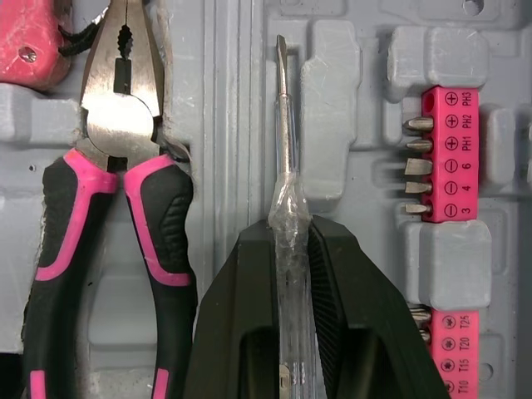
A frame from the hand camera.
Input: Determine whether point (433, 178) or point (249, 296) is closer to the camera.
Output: point (249, 296)
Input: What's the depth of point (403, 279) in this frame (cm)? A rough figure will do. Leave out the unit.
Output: 11
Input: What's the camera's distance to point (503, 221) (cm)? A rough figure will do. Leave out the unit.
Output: 12
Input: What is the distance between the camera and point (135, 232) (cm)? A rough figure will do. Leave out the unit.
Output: 11
